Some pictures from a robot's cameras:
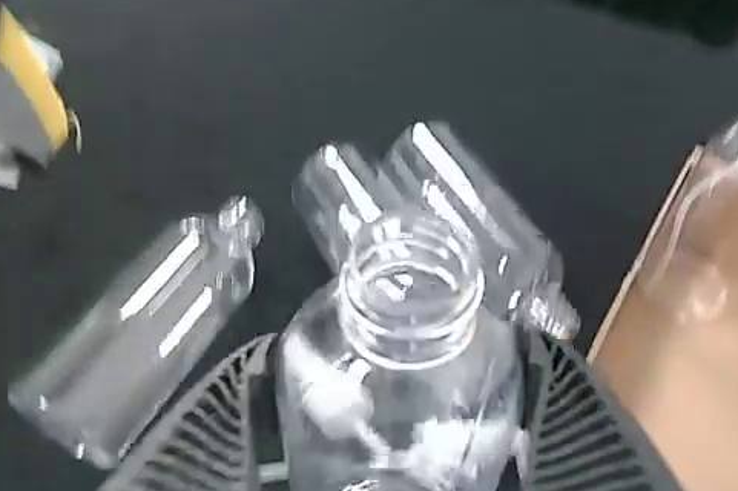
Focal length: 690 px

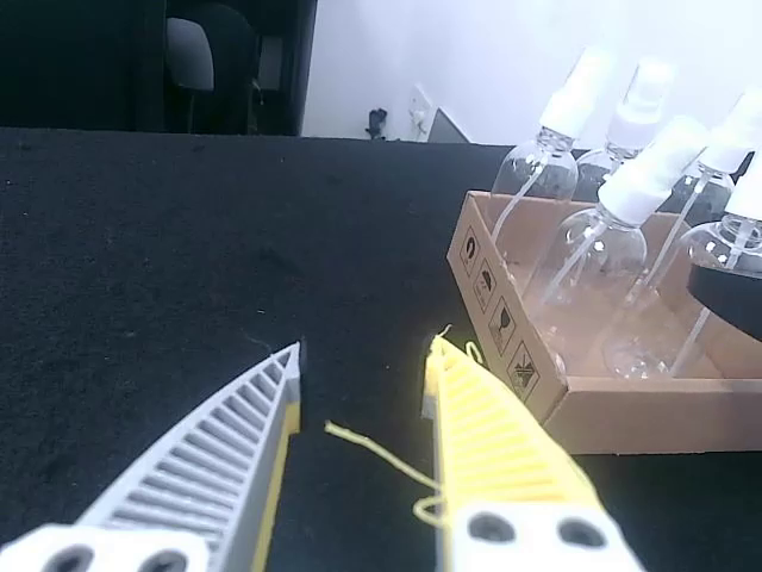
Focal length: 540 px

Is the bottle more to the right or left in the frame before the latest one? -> left
